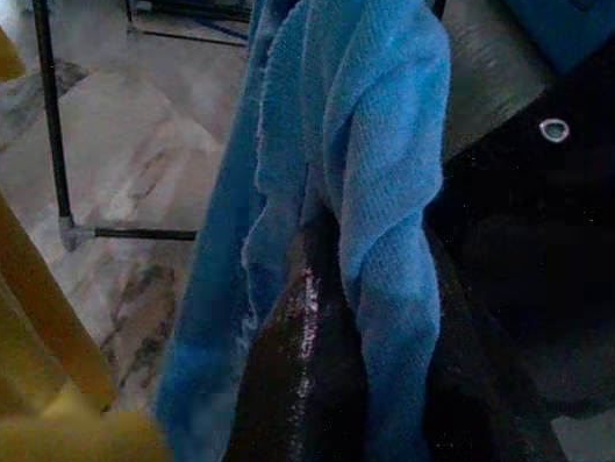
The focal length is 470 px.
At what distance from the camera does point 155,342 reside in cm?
76.1

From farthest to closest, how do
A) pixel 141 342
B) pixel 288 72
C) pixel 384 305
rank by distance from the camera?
pixel 141 342, pixel 288 72, pixel 384 305

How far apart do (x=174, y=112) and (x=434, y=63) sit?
1.08 meters

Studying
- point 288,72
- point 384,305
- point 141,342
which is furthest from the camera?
point 141,342

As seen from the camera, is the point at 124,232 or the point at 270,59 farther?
the point at 124,232

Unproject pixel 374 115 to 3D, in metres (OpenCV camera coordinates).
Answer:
(0.009, -0.015, 0.061)

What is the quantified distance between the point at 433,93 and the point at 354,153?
0.046ft

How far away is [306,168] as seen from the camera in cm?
9.3

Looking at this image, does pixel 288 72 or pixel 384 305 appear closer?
pixel 384 305

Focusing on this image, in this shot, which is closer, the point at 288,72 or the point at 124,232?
the point at 288,72

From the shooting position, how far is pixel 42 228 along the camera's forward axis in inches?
32.55

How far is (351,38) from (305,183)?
35 mm

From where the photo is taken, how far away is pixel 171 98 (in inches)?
42.97

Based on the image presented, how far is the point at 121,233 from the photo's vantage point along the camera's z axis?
2.777 ft

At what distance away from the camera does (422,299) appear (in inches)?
2.27

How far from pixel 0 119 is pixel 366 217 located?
43.60 inches

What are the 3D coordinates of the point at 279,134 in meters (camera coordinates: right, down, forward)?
(-0.006, -0.020, 0.096)

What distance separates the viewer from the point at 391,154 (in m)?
0.06

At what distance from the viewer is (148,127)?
101.9cm

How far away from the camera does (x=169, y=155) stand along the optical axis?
0.98 metres

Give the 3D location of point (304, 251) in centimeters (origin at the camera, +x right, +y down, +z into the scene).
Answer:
(-0.1, 0.3, 7.1)

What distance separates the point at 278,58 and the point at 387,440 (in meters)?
0.07

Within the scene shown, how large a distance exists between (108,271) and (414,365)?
2.717 feet
